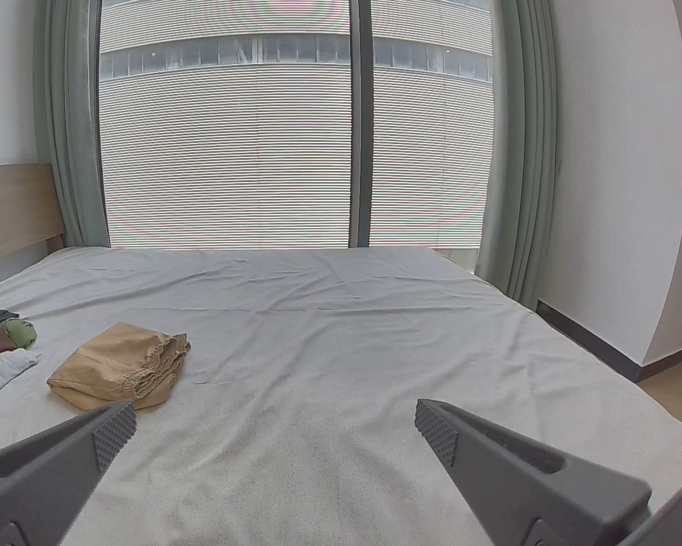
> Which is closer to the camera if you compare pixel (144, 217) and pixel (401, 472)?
pixel (401, 472)
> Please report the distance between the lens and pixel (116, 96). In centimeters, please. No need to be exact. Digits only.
114
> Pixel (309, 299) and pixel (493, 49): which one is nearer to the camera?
pixel (309, 299)
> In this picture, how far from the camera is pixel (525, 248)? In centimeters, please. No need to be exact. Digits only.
159
